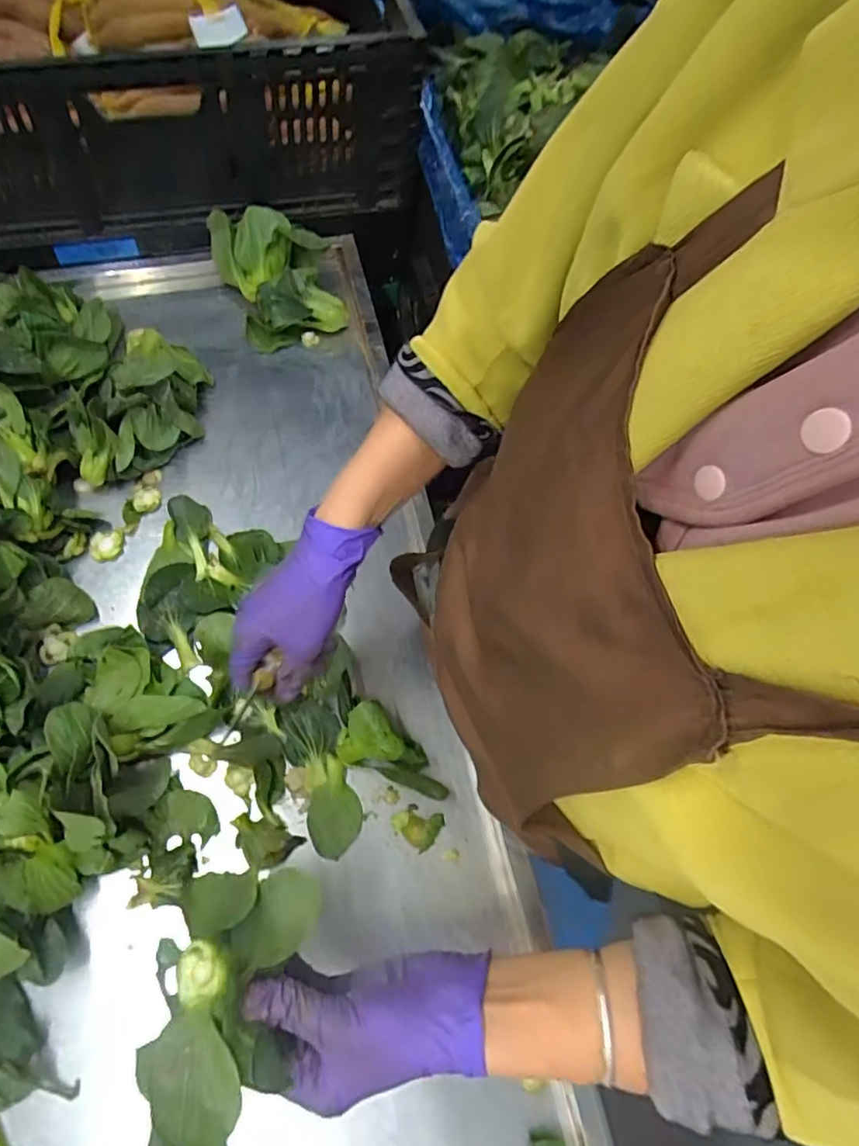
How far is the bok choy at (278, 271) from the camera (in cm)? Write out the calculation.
Endpoints: (250, 206), (292, 345)
True size ≈ 17.8 cm
Size in the image = √((292 − 250)² + (345 − 206)²) = 145 px
Focal length ≈ 600 px
Depth = focal length × true size ÷ size in the image = 600 × 17.8 ÷ 145 = 73.7 cm
